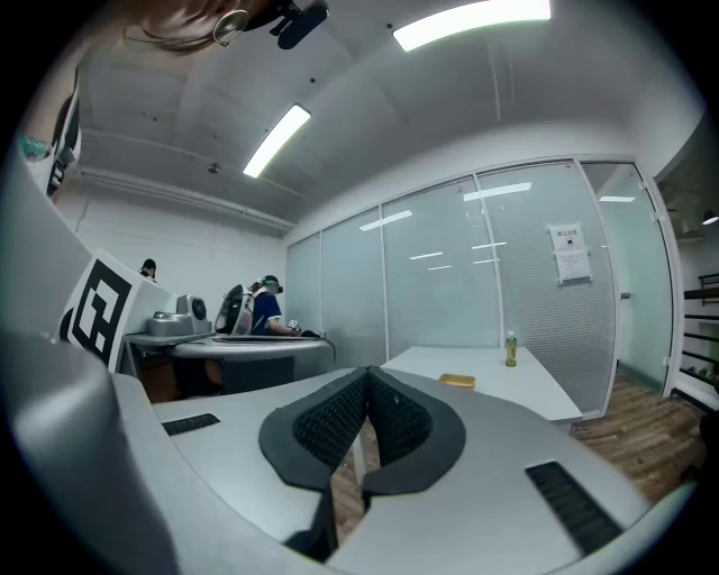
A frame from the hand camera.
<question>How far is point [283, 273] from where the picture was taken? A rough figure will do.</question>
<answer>Roughly 10 feet.</answer>
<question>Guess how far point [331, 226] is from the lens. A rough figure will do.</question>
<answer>Roughly 8 feet.</answer>
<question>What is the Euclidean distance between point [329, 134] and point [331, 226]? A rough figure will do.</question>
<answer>Roughly 5 feet.</answer>
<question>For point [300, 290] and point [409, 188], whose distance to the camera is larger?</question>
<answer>Point [300, 290].</answer>
